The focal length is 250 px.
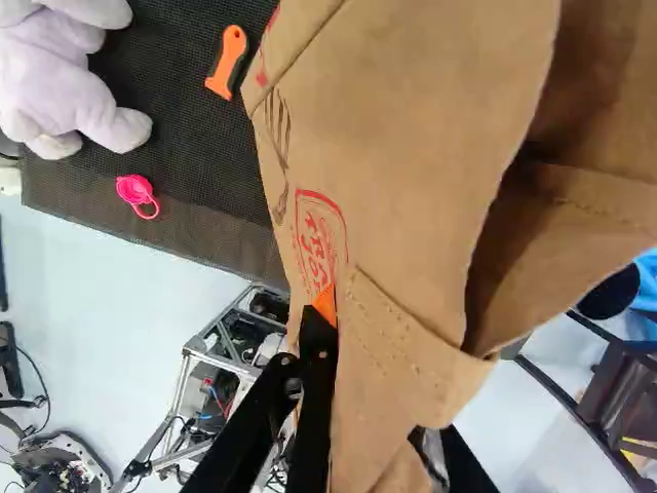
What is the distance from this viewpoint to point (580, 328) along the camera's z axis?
47.16 inches

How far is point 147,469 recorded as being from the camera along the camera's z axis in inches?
23.61

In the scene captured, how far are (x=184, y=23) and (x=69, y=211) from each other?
0.43 meters

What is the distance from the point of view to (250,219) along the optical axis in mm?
472

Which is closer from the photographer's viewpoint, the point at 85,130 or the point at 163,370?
the point at 85,130

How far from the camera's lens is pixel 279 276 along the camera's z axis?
19.89 inches

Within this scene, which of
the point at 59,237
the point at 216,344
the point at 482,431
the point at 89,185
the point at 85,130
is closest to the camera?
the point at 85,130

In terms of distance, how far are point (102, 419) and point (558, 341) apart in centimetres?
274.3

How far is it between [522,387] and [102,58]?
1.99m

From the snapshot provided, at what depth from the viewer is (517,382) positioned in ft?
4.28

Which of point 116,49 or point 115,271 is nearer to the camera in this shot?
point 116,49

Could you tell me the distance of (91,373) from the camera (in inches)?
56.60

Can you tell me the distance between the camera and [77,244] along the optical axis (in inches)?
47.92

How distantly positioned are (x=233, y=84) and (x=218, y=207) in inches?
8.29

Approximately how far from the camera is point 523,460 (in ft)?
4.79

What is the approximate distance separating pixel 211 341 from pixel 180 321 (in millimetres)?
715

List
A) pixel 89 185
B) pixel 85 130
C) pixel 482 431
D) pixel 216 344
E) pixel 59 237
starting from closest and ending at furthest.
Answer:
pixel 85 130 → pixel 89 185 → pixel 216 344 → pixel 59 237 → pixel 482 431

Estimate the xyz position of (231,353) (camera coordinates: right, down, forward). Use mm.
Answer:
(-299, 275, 691)

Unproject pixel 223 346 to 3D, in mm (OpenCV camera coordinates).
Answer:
(-337, 266, 722)

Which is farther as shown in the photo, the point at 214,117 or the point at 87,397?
the point at 87,397

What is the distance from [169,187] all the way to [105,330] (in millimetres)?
1431

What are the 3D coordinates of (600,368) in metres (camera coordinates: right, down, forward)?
(0.931, 0.394, 0.834)

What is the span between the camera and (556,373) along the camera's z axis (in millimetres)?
1265
